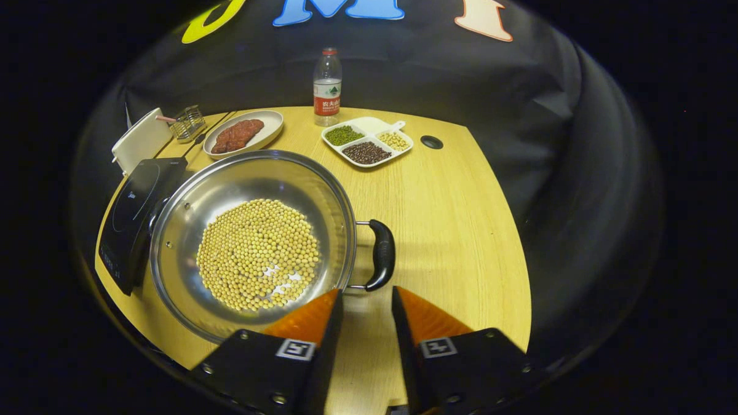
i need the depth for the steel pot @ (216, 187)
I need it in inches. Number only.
9.1
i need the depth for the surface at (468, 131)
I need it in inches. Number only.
19.6
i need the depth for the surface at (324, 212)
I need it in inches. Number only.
9.1
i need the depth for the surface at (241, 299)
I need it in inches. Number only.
6.5
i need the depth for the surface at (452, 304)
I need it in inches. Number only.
8.0
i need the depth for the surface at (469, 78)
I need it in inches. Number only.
14.4
